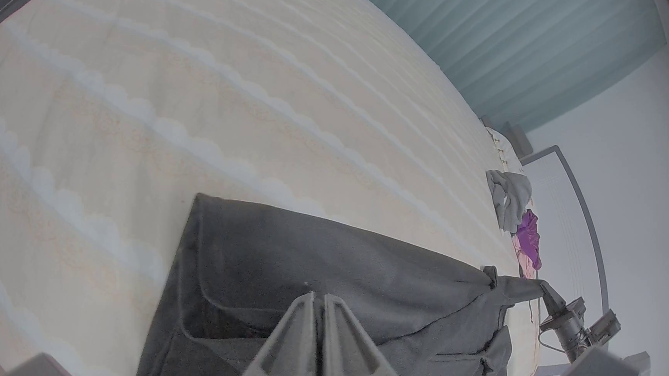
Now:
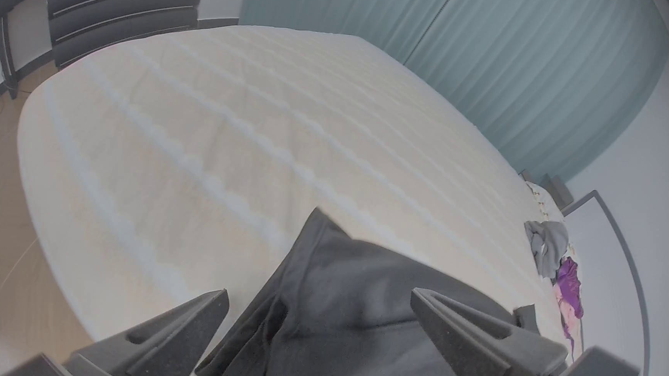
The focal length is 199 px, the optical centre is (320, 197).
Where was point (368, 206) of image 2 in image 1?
[277, 171]
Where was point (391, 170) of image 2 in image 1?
[323, 111]
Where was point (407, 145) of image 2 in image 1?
[351, 77]
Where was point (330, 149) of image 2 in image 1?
[222, 87]
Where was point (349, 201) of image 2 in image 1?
[243, 167]
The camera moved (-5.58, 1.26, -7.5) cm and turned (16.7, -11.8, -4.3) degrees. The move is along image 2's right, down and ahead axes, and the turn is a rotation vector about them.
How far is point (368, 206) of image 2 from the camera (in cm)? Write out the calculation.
In image 1: (277, 171)
Lens distortion: small
With the camera's turn undone = (277, 171) rotated by (-16.7, 11.8, 4.3) degrees = (319, 228)
Disparity in x = 319 - 368 = -49 px
Pixels from centre = 319 - 320 = -1 px
Depth = (focal length * move right - pixels from centre * move ahead) / disparity = (199 * (-5.58) - (-1) * (-7.5)) / (-49) = (-1110.42 - 7.5) / (-49) = -1117.92 / (-49) = 22.8 cm
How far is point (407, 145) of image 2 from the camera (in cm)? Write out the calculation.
In image 1: (351, 77)
Lens distortion: too large to triangulate
Depth by eye: about 34.9 cm
